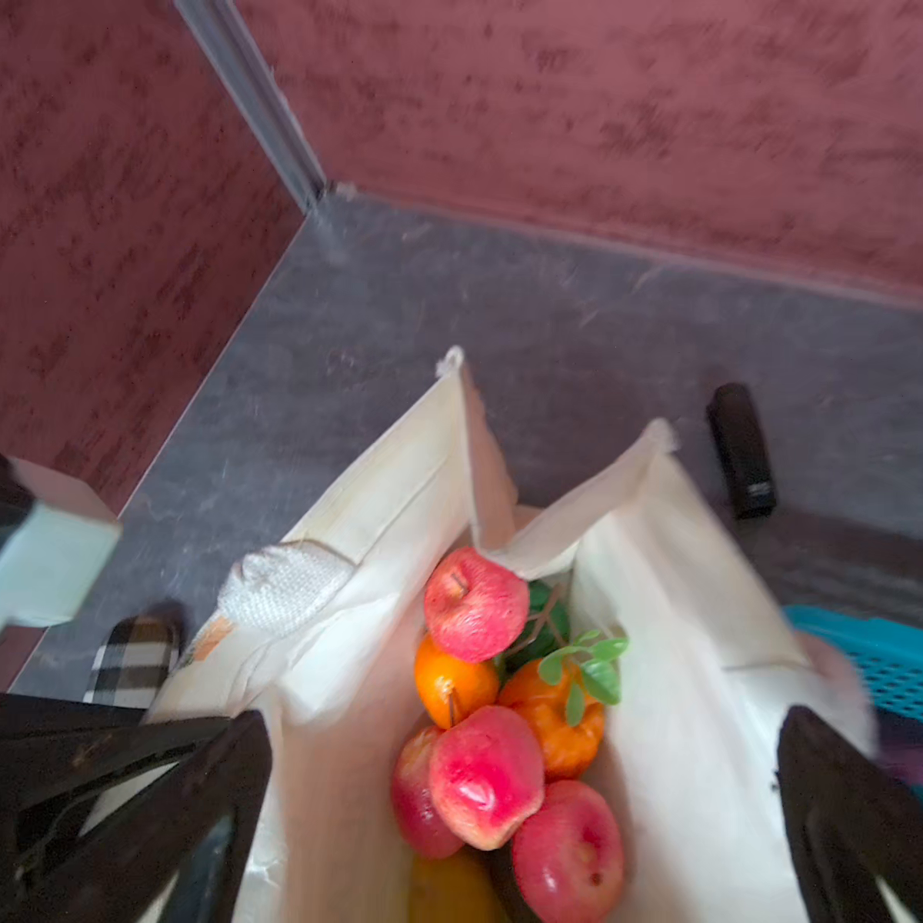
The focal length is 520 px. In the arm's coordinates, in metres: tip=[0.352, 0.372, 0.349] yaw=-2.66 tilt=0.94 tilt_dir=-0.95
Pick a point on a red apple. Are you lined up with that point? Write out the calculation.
Red apple: at (567, 841)
Spot straight below the gripper: (584, 729)
Offset right in the picture: about -0.010 m
Offset up in the picture: about -0.049 m
Picture right, in the arm's axes = (cos(yaw), sin(yaw)) = (cos(-2.66), sin(-2.66)) = (-0.886, -0.463)
Picture up, in the arm's axes = (-sin(yaw), cos(yaw)) = (0.463, -0.886)
Move = offset right * picture right + offset up * picture up = -0.010 * (-0.886, -0.463) + (-0.049) * (0.463, -0.886) = (-0.014, 0.048) m
Target = tip + move = (0.352, 0.372) + (-0.014, 0.048) = (0.338, 0.420) m
Distance to move = sqrt((-0.014)^2 + 0.048^2) = 0.050 m
Lined up (within 0.02 m)? 0.050 >= 0.02, so no
